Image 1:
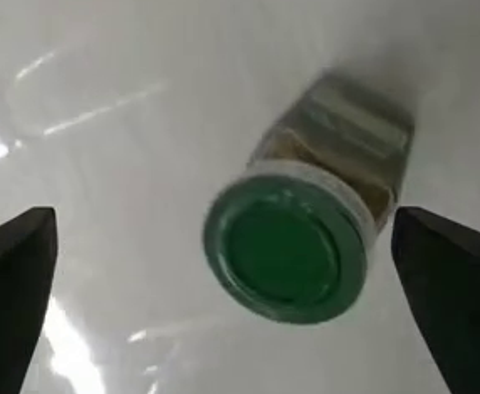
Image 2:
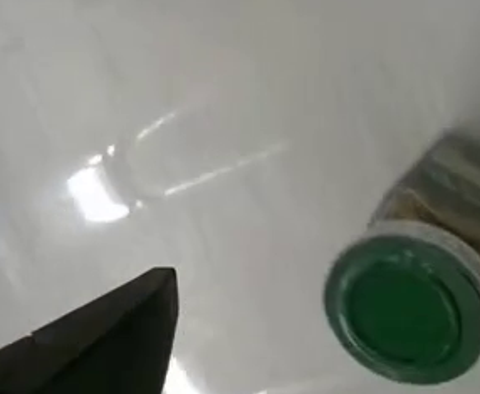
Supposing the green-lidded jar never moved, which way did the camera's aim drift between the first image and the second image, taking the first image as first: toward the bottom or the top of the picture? the top
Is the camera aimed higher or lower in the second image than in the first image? higher
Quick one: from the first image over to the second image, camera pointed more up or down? up
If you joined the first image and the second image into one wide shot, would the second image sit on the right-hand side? no
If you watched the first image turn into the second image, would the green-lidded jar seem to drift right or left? right
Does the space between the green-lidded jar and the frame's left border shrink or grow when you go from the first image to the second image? grow
